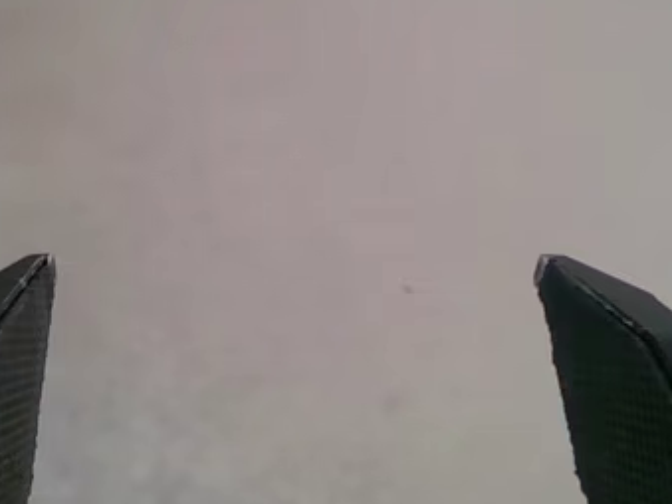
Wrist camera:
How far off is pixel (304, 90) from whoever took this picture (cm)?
31.5 centimeters
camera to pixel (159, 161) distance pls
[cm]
29.1 centimeters
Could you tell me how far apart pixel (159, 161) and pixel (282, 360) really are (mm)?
102 millimeters
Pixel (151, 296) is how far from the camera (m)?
0.249 meters
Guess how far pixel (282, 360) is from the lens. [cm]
23.2 centimeters
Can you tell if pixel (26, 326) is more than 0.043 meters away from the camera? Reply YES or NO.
YES
